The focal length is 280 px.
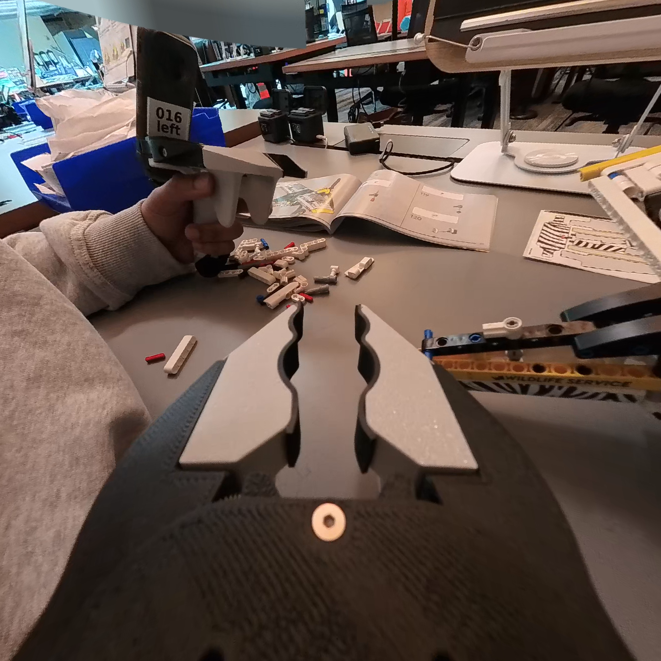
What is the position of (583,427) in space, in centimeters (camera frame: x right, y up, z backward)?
(14.8, -5.6, -16.2)

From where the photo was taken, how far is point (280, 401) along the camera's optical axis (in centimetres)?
7.9

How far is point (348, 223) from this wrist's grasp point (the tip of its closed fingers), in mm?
244

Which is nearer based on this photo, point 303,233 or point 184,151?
point 184,151

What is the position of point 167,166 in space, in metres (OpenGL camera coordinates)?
(-0.140, 0.141, -0.239)

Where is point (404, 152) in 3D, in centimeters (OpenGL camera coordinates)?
(13.6, 32.6, -50.9)

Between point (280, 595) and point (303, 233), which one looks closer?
point (280, 595)

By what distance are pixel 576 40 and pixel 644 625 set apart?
1.363 feet

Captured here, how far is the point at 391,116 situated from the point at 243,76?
121.1 cm

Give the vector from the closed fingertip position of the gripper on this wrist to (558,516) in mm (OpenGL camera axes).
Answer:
(45, -51, 98)

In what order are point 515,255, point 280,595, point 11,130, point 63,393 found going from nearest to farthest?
point 280,595
point 63,393
point 515,255
point 11,130

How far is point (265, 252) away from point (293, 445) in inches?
11.21

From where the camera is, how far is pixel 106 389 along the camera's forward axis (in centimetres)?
18.4

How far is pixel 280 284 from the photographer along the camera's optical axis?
0.29 m

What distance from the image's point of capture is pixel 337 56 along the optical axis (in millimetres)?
1832

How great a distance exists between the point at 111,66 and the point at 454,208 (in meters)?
1.29

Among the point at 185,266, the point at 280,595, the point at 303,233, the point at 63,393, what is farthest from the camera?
the point at 303,233

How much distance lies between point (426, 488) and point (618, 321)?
0.409 ft

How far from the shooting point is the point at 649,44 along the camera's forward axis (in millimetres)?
230

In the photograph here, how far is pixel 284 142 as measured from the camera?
670 mm

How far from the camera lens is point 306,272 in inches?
11.91

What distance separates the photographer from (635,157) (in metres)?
0.18

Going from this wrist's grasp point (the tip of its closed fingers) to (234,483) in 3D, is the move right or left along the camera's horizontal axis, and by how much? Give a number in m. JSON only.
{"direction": "left", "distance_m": 0.022}

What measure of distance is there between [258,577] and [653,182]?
25.4cm

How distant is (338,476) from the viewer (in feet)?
0.53

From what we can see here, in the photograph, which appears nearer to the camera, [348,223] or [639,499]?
[639,499]

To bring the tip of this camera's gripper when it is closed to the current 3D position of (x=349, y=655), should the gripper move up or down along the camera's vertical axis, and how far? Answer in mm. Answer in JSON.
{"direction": "down", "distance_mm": 58}
